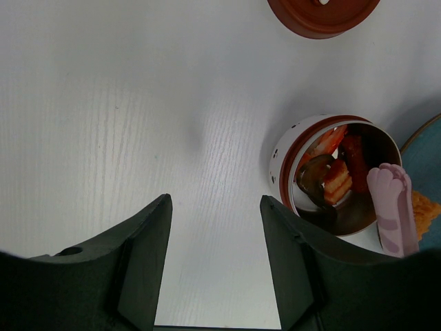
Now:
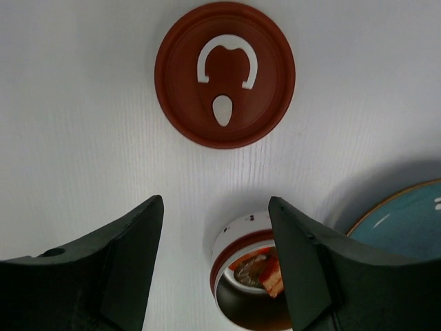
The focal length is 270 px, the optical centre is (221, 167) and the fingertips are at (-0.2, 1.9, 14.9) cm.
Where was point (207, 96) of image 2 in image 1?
out of view
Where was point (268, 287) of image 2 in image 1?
[331, 189]
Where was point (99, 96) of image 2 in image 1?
out of view
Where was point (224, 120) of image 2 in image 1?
out of view
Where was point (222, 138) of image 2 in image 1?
[308, 16]
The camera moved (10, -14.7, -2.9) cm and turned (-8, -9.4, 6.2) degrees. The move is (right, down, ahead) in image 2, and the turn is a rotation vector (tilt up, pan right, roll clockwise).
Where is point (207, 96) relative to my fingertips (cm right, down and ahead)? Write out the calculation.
Same point in image 1: out of view, so can't triangulate
Depth ≈ 21.8 cm
Right of the camera = (x - centre x) · depth / focal length = (207 - 221) · 21.8 / 270 = -1.1 cm
Down from the camera = (y - centre y) · depth / focal length = (96 - 167) · 21.8 / 270 = -5.7 cm
From the fingertips = (right, down, depth) - fingertips = (-1.1, -5.7, 21.8) - (-0.2, 1.9, 14.9) = (-0.9, -7.6, 6.9) cm
If I closed now, would that point be between the fingertips? no
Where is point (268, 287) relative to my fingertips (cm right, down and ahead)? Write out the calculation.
Same point in image 1: (331, 189)
Lens distortion: small
With the camera's turn undone = (331, 189) rotated by (8, 9.4, -6.2) degrees = (387, 136)
Shift in y = 136 - 287 = -151 px
Pixels from centre = 136 - 167 = -31 px
Depth = (focal length · move down - pixels from centre · move ahead) / shift = (270 · (-14.7) - (-31) · (-2.9)) / (-151) = (-3969 - 89.9) / (-151) = -4058.9 / (-151) = 26.9 cm
Right of the camera = (x - centre x) · depth / focal length = (268 - 221) · 26.9 / 270 = 4.7 cm
Down from the camera = (y - centre y) · depth / focal length = (287 - 167) · 26.9 / 270 = 12.0 cm
From the fingertips = (right, down, depth) - fingertips = (4.7, 12.0, 26.9) - (-0.2, 1.9, 14.9) = (4.9, 10.1, 12.0) cm
If I closed now, would that point be between the fingertips? no
